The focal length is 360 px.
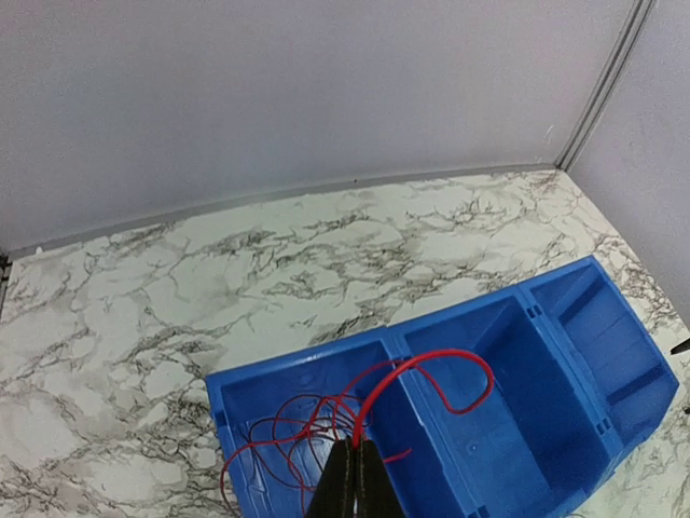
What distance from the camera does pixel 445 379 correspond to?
393mm

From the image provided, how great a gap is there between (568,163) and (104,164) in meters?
0.941

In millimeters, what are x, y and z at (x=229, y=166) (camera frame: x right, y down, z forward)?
(-179, -145, 498)

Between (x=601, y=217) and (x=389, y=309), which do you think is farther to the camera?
(x=601, y=217)

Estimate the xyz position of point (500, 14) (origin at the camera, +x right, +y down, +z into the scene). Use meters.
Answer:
(0.224, -0.378, 0.426)

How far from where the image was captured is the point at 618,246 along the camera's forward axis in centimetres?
59.7

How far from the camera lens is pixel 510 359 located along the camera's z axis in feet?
1.182

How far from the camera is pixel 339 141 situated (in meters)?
0.534

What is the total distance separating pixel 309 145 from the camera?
0.520 m

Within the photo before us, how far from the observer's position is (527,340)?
1.088 ft

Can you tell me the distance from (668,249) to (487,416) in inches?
22.64

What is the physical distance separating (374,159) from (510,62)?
291 mm

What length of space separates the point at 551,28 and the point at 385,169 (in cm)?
39.7

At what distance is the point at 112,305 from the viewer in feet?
1.295

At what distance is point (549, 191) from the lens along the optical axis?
66.7 centimetres

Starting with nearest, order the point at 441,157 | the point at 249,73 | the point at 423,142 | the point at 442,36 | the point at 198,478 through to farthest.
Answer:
the point at 198,478
the point at 249,73
the point at 442,36
the point at 423,142
the point at 441,157

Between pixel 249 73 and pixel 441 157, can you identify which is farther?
pixel 441 157
